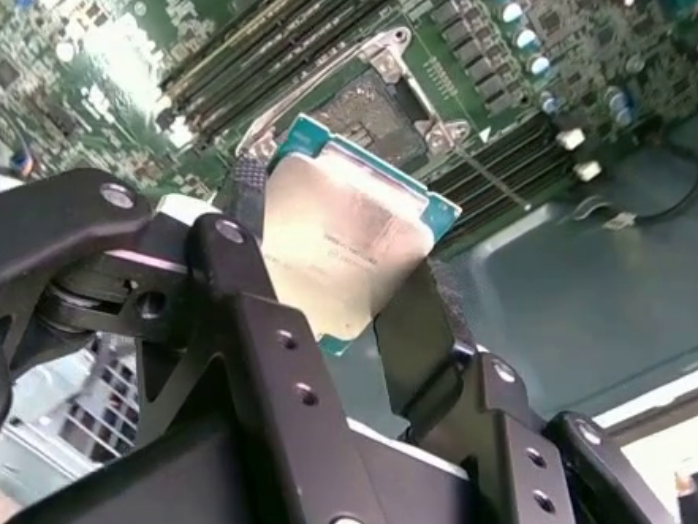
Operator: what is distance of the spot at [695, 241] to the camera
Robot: The camera is 27.2 cm from the spot at [695, 241].
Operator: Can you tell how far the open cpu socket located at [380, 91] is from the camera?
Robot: Close to 30.8 cm.
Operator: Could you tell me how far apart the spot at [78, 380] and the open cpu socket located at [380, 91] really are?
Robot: It comes to 20.2 cm.
